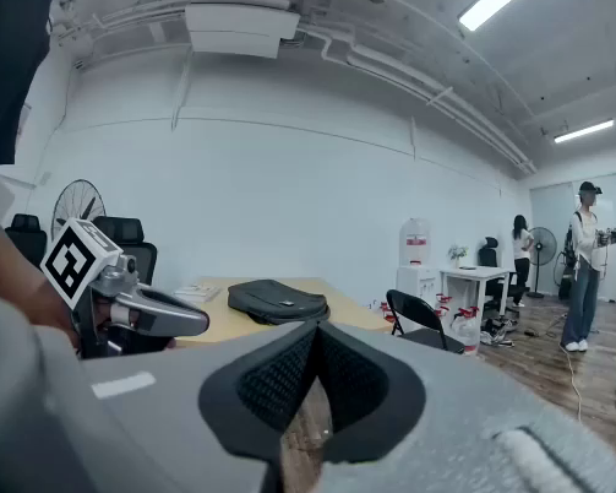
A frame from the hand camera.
Which is the more faraway one, the surface at <178, 244> or the surface at <404, 107>?
Answer: the surface at <404, 107>
Verify: the surface at <325, 206> has smaller depth from the camera than the surface at <480, 157>.
Answer: yes
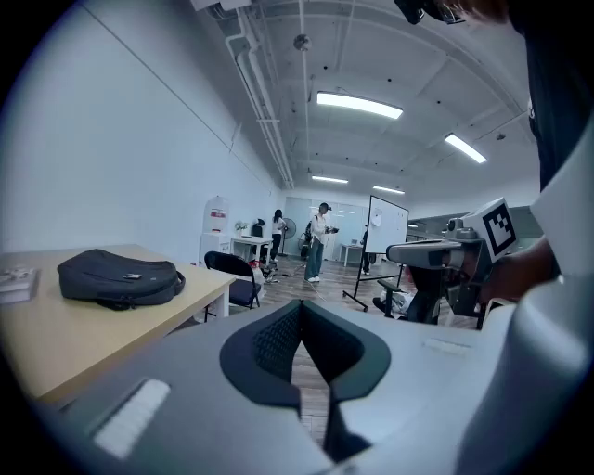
Which is the more faraway one, the surface at <255, 280> or the surface at <302, 120>?
Answer: the surface at <302, 120>
Verify: the surface at <396, 308> has smaller depth from the camera than the surface at <354, 130>.
Answer: yes
